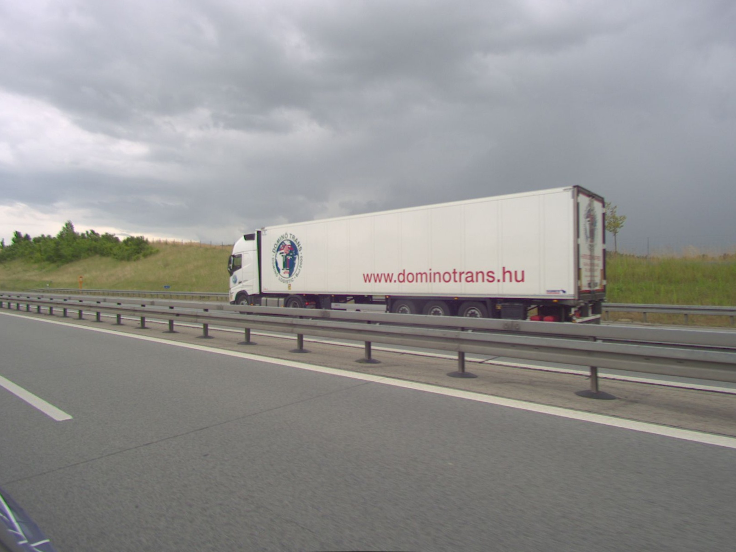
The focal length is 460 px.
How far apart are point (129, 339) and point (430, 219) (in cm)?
926

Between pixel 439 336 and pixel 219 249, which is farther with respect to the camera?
pixel 219 249

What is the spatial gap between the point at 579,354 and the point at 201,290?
4316 cm

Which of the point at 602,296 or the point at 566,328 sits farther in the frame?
the point at 602,296

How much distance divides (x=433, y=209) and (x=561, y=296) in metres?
4.73

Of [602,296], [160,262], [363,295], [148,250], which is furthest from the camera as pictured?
[148,250]

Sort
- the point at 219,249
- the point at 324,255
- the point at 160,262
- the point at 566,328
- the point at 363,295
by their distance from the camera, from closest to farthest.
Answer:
the point at 566,328
the point at 363,295
the point at 324,255
the point at 219,249
the point at 160,262

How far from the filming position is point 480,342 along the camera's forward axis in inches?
271

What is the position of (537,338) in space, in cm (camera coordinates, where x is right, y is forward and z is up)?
(257, 697, -92)

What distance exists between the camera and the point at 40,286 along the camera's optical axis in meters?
78.5

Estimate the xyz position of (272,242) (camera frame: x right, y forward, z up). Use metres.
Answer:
(-4.24, 20.25, 1.45)

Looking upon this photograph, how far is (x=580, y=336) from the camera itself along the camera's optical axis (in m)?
6.45

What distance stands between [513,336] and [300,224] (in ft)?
42.7

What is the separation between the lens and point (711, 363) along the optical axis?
508 cm

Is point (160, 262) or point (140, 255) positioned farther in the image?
point (140, 255)

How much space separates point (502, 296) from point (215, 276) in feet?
134

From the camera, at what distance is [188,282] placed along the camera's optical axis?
163 feet

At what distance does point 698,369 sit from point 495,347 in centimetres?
241

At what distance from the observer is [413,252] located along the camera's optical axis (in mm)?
15086

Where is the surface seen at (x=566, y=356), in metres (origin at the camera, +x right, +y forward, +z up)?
(2.60, 6.03, -1.02)

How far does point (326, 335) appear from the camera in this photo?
8.91 meters

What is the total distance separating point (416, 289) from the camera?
15045 mm

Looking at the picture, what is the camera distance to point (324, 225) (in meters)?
17.9
